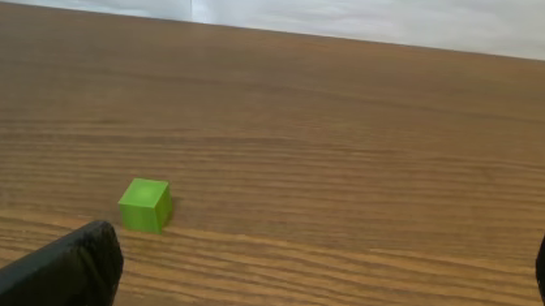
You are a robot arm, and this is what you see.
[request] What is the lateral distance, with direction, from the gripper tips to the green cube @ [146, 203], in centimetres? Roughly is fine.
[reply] Left 14 cm
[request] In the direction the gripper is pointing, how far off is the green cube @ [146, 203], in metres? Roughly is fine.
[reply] 0.14 m
